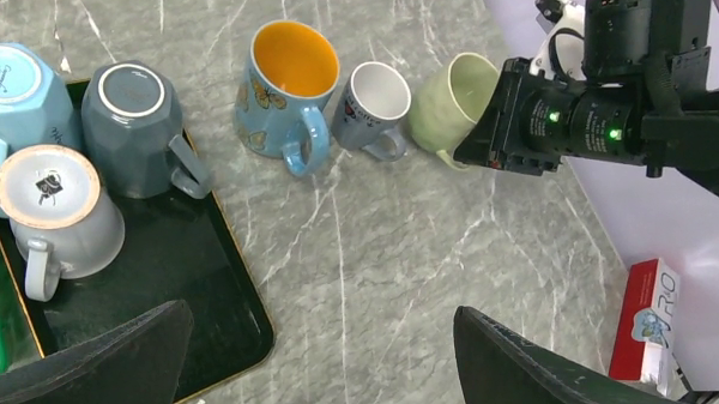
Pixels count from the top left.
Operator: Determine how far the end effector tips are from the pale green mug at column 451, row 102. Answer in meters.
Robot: 0.409 meters
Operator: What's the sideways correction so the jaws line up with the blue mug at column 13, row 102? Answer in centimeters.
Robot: 22.6 centimeters left
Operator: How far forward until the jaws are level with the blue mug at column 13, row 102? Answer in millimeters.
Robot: 208 millimeters
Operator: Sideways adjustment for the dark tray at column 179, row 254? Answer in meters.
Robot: 0.149 meters left
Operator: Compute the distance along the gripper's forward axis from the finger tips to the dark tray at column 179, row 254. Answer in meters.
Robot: 0.204 meters
